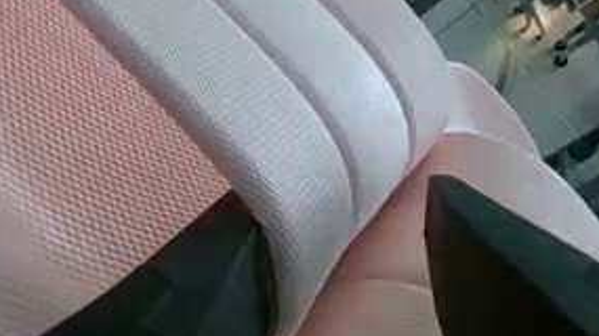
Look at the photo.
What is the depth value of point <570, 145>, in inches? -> 140.3in
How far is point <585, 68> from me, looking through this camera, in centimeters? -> 378.5cm
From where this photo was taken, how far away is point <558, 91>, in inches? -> 149.7in
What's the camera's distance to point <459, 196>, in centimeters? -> 9.8cm
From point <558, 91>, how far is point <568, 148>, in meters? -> 0.406m
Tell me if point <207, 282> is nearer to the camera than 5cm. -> no
